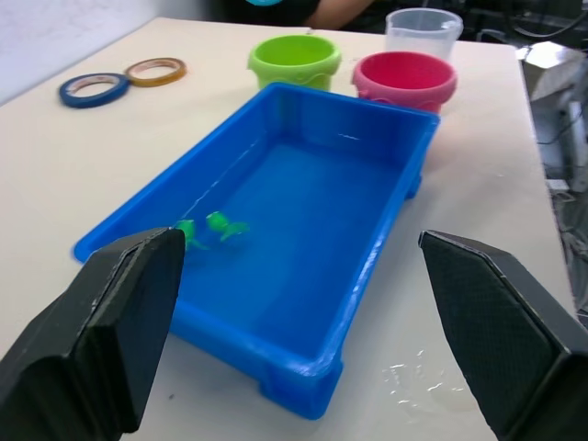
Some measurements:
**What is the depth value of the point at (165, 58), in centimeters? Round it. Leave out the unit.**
62

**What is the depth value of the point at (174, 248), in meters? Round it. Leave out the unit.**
0.09

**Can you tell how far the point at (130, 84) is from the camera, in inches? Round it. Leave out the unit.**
23

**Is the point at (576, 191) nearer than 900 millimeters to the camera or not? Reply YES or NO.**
NO

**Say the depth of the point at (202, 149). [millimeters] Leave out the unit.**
293

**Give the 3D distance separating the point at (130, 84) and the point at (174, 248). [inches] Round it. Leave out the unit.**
23

